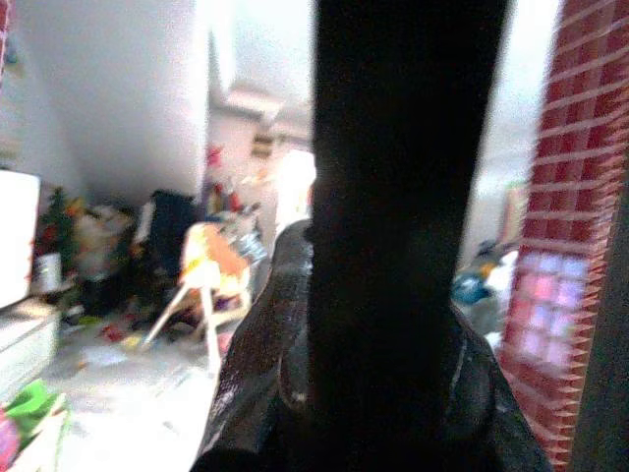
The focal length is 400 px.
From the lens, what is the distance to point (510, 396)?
68 millimetres

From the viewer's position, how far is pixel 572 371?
0.58 meters

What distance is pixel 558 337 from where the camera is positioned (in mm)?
620

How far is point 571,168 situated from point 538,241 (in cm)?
13.9

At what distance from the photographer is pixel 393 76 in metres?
0.05

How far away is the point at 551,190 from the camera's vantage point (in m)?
0.74

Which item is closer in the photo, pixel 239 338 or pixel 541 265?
pixel 239 338

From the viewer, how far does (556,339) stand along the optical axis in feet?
2.04

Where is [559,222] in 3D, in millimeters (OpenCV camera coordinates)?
(424, -18, 703)

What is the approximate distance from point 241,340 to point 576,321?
0.69 metres

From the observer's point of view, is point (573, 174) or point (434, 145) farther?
point (573, 174)

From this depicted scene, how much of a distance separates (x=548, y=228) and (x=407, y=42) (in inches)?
30.70

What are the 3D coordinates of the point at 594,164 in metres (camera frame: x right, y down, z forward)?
(0.464, -0.114, 0.673)

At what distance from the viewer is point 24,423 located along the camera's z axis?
3.066ft

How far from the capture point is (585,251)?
0.64 metres

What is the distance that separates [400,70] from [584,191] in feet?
2.51

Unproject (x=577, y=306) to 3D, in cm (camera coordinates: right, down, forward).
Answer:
(40.1, 11.3, 61.9)

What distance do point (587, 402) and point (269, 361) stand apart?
0.67 metres

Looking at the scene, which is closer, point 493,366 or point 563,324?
point 493,366

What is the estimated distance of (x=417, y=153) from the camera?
0.172 feet

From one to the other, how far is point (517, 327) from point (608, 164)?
1.001 ft
